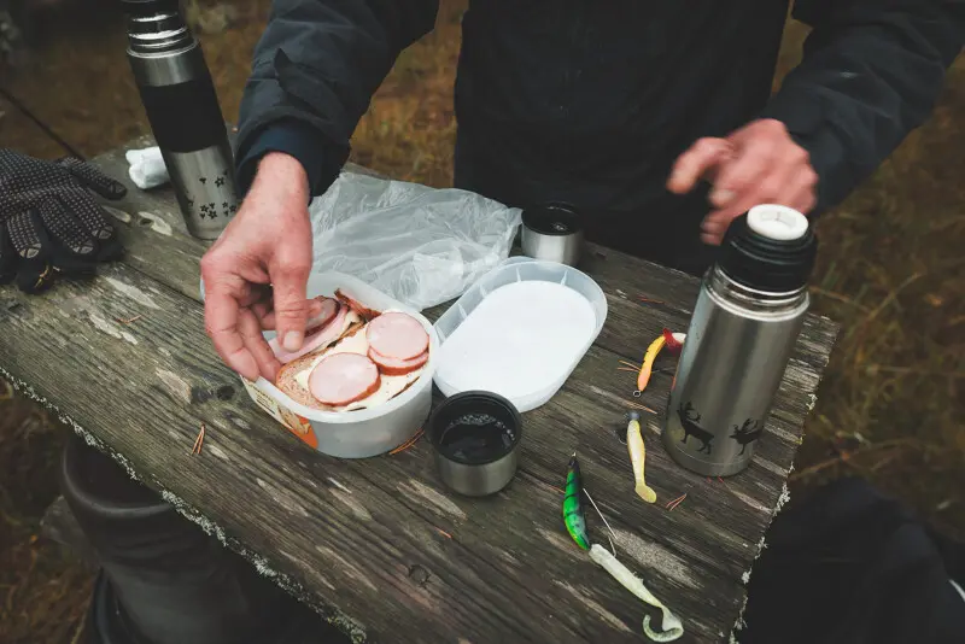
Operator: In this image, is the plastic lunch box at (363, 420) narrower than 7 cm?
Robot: Nope.
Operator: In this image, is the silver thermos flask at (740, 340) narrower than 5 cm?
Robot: Nope.
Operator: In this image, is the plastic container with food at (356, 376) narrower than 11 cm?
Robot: Nope.
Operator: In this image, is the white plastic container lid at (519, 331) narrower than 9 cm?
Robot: Nope.
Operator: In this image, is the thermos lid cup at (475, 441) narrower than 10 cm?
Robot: Yep.
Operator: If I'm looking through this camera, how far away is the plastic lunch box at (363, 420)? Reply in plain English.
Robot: Looking through the camera, the plastic lunch box at (363, 420) is about 61.6 cm away.
